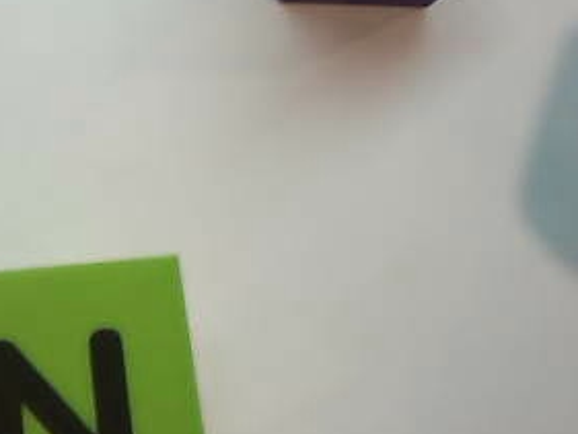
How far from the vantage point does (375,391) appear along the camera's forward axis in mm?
252

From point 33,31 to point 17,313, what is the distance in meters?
0.095

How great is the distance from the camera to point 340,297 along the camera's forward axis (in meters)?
0.254

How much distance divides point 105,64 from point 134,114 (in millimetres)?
15

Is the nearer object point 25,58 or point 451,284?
point 25,58

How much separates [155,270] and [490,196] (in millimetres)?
130

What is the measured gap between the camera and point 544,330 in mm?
277

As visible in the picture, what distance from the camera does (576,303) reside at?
0.931 ft

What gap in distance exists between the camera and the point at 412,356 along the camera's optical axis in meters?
0.258

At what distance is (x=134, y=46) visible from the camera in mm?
247

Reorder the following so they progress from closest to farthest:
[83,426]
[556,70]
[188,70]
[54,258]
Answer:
[83,426] → [54,258] → [188,70] → [556,70]

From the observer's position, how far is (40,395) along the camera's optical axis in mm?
169

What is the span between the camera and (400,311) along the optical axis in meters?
0.260

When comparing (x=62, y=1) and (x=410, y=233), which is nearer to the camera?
(x=62, y=1)

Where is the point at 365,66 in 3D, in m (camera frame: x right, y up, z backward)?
(0.022, 0.044, -0.275)

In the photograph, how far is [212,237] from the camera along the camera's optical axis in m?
0.243

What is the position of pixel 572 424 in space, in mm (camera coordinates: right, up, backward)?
(76, -55, -273)

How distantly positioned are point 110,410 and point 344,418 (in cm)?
8.8

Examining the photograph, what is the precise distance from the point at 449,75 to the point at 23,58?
0.128m

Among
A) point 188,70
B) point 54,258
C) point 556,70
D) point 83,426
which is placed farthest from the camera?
point 556,70

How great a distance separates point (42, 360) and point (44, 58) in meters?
0.095

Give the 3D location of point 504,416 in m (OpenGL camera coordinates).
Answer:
(0.056, -0.052, -0.265)

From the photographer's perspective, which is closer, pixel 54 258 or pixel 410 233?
pixel 54 258
